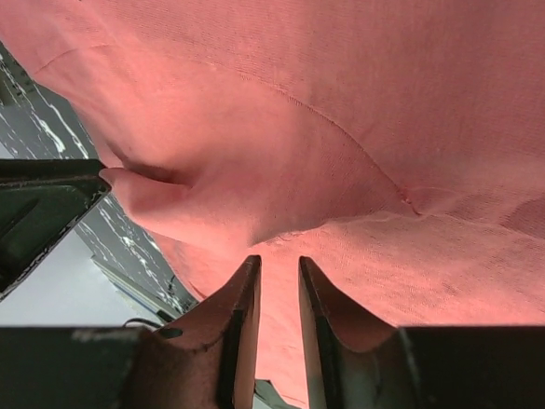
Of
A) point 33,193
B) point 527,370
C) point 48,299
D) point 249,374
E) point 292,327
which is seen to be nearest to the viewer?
point 527,370

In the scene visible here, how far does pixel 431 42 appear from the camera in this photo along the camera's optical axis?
0.267ft

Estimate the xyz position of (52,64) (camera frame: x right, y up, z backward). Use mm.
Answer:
(-118, 75, -199)

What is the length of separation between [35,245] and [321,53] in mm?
195

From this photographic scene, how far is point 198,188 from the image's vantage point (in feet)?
0.584

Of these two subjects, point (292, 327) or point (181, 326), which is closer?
point (181, 326)

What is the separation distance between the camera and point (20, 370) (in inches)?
1.27

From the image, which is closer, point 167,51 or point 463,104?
point 463,104

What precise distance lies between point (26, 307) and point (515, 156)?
78.2cm

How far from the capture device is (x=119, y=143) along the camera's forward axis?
219 mm

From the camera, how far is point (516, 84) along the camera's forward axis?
0.252 feet

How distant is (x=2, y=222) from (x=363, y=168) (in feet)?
0.636

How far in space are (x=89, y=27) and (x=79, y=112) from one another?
0.085m

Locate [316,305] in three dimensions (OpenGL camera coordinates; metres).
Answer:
(0.011, -0.026, -0.092)

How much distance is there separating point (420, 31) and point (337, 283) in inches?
5.04

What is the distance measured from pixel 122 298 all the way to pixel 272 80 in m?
0.779

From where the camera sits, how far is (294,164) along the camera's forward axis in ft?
0.435

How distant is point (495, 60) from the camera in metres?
0.076

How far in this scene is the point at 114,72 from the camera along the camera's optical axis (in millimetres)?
175

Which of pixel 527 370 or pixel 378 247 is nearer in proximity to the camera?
pixel 527 370

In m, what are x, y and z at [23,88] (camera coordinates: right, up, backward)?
(-0.199, 0.093, -0.297)

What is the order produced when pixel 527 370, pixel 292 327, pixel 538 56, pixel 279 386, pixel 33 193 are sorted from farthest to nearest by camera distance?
pixel 279 386 → pixel 292 327 → pixel 33 193 → pixel 538 56 → pixel 527 370

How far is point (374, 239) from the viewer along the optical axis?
0.139 m
